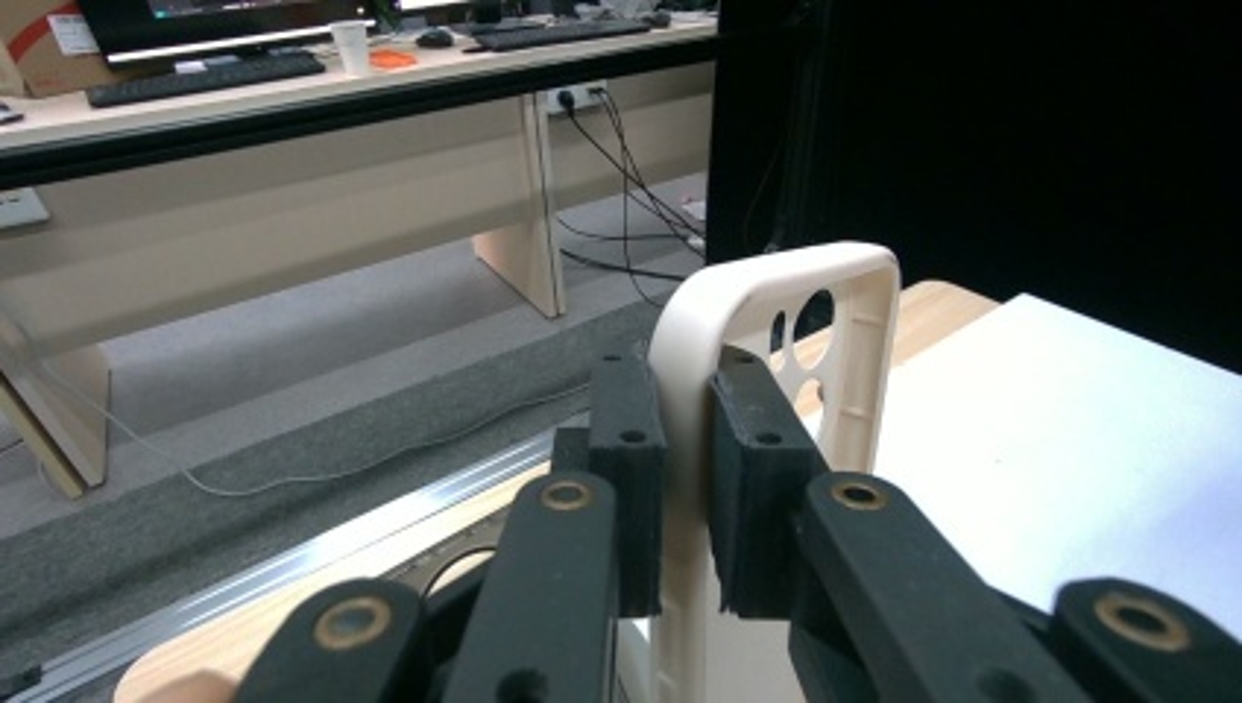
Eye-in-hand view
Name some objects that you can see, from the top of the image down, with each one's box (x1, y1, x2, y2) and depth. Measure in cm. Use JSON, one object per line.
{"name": "black keyboard", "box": [475, 21, 650, 53], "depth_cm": 155.4}
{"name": "white cup", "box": [328, 21, 372, 76], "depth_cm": 135.1}
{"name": "wooden desk", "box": [0, 23, 715, 495], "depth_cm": 128.2}
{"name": "black computer mouse", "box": [416, 29, 454, 47], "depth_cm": 160.5}
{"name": "black keyboard", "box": [85, 53, 325, 108], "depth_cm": 138.9}
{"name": "wooden desk", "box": [114, 281, 996, 703], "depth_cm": 39.3}
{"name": "white board", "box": [876, 296, 1242, 639], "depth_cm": 46.9}

